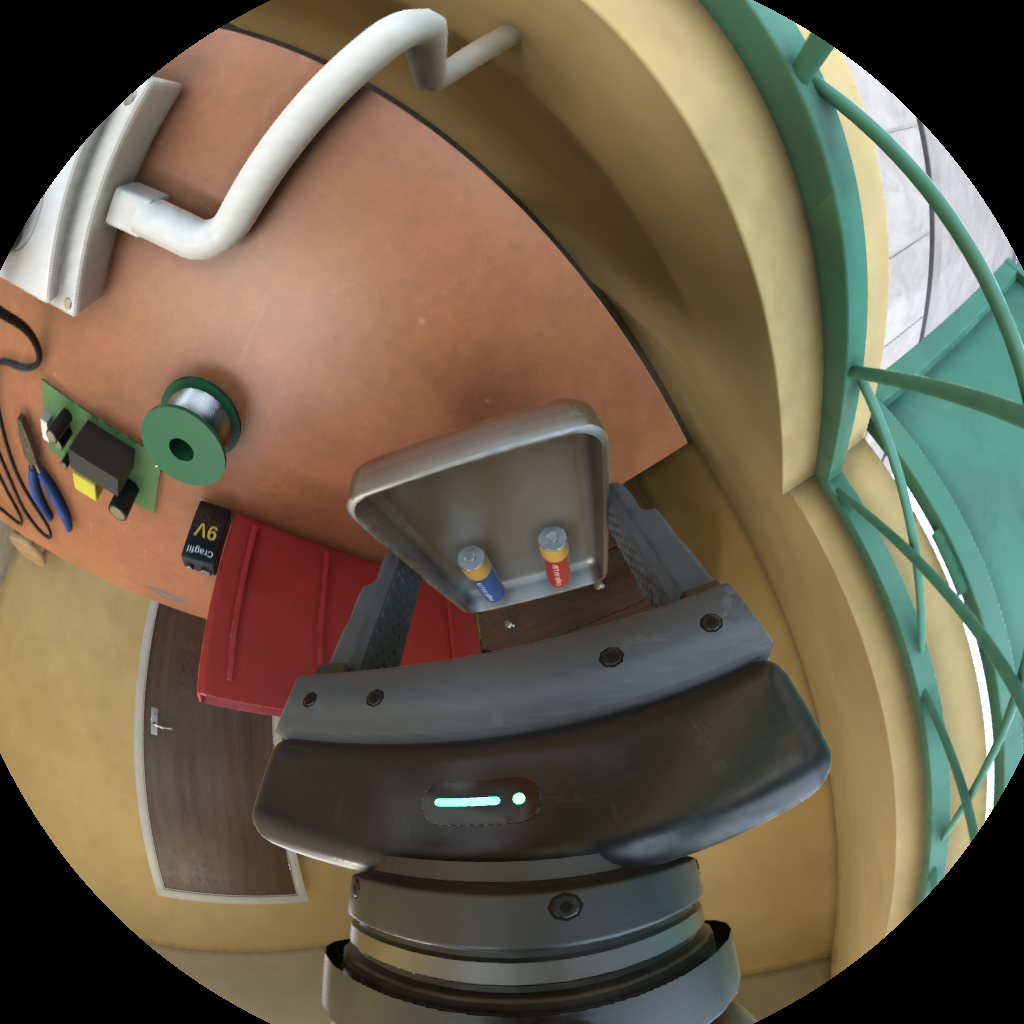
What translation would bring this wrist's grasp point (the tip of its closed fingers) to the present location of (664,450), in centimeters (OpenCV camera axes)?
(10.5, -5.1, 5.6)

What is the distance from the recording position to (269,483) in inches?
6.74

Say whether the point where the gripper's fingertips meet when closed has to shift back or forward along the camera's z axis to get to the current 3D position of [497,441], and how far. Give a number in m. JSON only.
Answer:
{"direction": "back", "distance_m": 0.056}

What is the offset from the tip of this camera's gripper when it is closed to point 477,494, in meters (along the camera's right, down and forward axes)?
(-0.011, -0.016, -0.019)

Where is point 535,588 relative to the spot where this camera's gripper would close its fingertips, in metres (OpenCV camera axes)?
(0.017, 0.037, 0.051)

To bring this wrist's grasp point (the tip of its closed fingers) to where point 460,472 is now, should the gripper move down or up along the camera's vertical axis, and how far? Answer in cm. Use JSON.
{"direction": "up", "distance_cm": 2.4}

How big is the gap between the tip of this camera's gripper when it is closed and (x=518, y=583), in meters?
0.065

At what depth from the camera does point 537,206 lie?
0.477 meters

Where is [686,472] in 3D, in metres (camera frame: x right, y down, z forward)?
(0.752, -0.170, 1.333)

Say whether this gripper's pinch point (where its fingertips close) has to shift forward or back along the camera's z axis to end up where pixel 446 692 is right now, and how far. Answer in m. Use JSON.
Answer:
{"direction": "back", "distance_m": 0.094}

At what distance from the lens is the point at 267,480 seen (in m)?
0.169

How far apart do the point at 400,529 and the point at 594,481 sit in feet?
0.273

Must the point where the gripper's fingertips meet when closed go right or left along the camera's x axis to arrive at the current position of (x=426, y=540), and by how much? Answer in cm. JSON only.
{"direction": "left", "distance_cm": 3.8}

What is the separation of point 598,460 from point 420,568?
92 millimetres

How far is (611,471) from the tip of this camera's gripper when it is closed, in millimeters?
102

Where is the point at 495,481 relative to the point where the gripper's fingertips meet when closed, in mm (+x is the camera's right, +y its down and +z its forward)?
(-4, -21, -23)

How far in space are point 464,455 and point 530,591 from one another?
127mm

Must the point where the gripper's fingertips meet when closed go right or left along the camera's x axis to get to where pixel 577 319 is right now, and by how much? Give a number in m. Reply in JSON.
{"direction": "right", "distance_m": 0.031}

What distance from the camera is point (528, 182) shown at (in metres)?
0.358

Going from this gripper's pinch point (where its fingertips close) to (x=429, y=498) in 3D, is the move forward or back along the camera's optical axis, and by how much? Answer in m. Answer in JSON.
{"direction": "back", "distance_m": 0.022}
